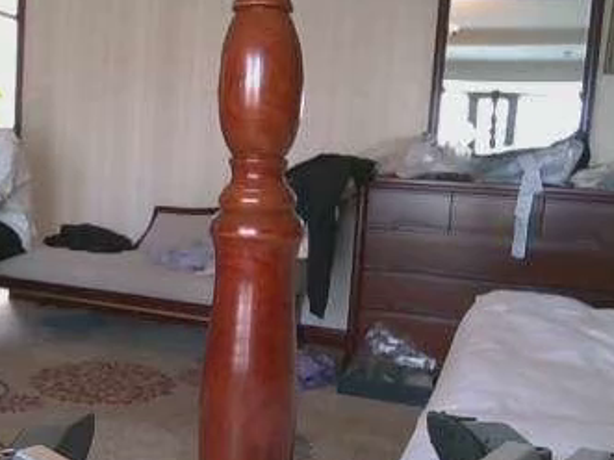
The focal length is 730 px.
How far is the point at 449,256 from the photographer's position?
3182mm

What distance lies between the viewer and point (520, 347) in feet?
3.98

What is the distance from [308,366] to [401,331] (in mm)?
440

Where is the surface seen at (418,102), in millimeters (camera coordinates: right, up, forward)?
(532, 615, 3666)

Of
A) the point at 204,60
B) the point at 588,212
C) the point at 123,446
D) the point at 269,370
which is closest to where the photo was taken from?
the point at 269,370

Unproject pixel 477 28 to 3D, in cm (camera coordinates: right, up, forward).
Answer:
(78.0, 93.0, 353.0)

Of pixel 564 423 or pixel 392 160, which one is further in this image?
pixel 392 160

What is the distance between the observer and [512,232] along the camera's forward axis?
10.188 feet

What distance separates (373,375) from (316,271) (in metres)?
0.50

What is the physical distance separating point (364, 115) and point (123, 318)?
1.70m

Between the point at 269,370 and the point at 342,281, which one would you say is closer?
the point at 269,370

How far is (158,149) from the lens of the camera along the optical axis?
4.05 meters

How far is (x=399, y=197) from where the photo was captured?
3.24 meters

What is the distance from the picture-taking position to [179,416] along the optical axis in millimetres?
2528

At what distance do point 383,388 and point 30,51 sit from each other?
9.440 feet

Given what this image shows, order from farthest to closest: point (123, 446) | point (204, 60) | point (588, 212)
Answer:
point (204, 60), point (588, 212), point (123, 446)

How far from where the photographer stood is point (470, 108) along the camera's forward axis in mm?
3561

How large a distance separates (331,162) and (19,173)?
1536 millimetres

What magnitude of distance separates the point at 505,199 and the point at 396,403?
948mm

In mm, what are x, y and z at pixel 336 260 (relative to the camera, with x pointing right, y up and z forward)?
(131, -144, 3422)

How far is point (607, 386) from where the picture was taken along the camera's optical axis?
98.7 centimetres

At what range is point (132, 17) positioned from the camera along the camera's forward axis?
4051 mm

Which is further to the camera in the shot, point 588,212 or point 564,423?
point 588,212
